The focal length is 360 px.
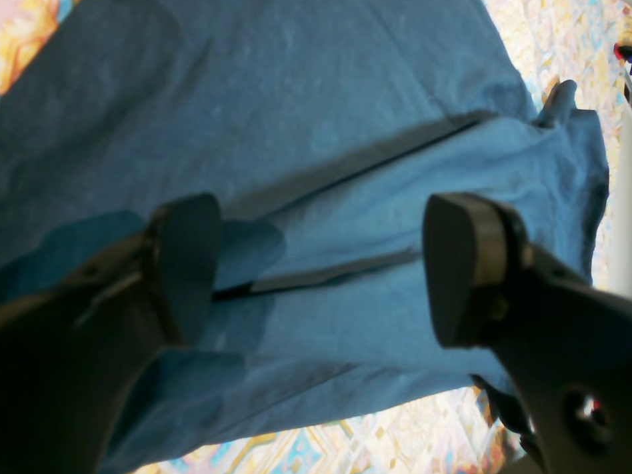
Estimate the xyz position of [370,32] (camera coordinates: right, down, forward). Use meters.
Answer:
(0.037, -0.137, 0.242)

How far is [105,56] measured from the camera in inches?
5.83

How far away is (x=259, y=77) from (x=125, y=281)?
14.9 centimetres

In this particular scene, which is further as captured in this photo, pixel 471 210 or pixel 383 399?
pixel 383 399

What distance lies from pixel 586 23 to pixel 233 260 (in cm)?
71.1

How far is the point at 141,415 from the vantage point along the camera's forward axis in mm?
155

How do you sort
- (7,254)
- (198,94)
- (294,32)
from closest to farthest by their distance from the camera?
(7,254) → (198,94) → (294,32)

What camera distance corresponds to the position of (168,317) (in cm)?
8.4

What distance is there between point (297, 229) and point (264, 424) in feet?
0.353

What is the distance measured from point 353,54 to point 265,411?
22.1 cm

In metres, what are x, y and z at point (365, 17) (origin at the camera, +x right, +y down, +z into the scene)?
(0.033, -0.145, 0.239)

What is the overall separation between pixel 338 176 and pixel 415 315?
116 millimetres

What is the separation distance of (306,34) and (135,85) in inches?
4.08

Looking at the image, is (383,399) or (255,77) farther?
(383,399)

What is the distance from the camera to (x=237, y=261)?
18.1 cm

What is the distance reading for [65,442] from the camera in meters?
0.065

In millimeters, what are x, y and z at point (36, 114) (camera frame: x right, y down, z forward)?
(-101, -44, 136)

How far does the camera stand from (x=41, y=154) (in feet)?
0.447

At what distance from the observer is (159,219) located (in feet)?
0.266

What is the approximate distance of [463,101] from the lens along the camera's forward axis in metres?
0.308

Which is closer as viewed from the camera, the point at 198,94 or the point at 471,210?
the point at 471,210

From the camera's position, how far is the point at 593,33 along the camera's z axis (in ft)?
1.917

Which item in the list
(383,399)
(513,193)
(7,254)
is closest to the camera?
(7,254)
